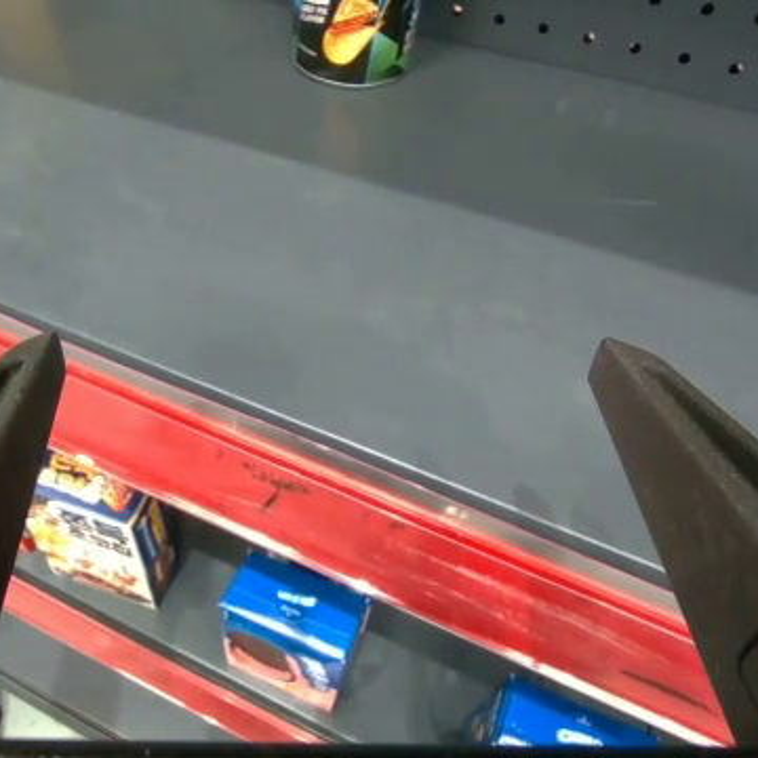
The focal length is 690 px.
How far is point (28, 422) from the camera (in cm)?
10.5
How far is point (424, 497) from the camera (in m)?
0.25
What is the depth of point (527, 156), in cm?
36.3
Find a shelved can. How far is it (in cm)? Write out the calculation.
Position in the image: (354, 32)
Edges: (295, 44), (411, 44)
Size in the image = 411 - 295 = 116 px
True size ≈ 6.6 cm
Distance from the camera = focal length × true size / size in the image = 690 × 6.6 / 116 = 39.3 cm
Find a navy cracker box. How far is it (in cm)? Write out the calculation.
Position in the image: (293, 617)
Edges: (225, 594), (353, 658)
Size in the image = √((353 - 225)² + (658 - 594)²) = 143 px
True size ≈ 9.3 cm
Distance from the camera = focal length × true size / size in the image = 690 × 9.3 / 143 = 44.9 cm
